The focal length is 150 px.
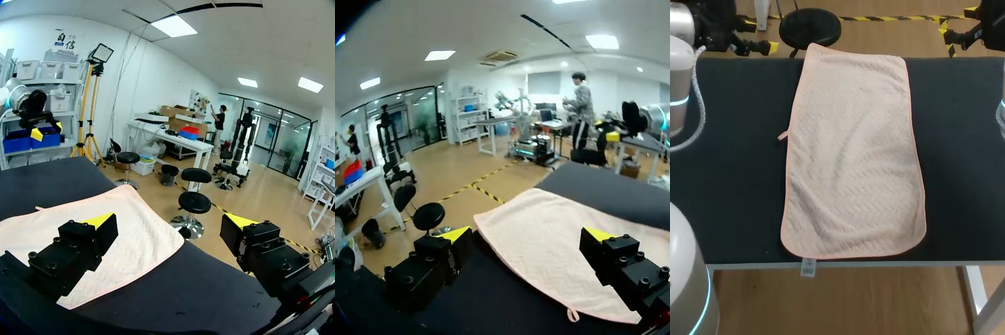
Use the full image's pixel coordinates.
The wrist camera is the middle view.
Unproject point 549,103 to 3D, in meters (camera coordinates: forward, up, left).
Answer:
(3.966, 1.929, -1.347)

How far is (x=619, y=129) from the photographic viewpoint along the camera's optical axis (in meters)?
0.370

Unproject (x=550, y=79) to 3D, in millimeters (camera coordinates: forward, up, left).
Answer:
(3741, 2708, -1343)

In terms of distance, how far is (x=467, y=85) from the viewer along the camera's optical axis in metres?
3.315

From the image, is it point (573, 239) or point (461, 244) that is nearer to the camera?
point (461, 244)

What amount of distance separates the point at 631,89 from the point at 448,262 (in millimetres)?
4597

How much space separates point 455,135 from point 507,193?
2712 millimetres

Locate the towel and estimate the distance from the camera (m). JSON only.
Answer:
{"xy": [553, 244], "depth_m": 0.328}

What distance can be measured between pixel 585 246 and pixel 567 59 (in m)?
3.873

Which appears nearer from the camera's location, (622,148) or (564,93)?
(622,148)

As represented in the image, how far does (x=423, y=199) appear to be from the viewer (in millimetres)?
1806

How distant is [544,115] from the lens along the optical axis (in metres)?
2.156

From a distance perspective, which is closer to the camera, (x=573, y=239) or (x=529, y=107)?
(x=573, y=239)

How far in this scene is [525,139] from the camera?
2.726 meters

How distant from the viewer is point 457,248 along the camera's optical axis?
0.273 feet

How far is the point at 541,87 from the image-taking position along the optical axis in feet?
13.156

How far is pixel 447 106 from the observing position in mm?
3439

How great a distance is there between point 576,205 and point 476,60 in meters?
3.688
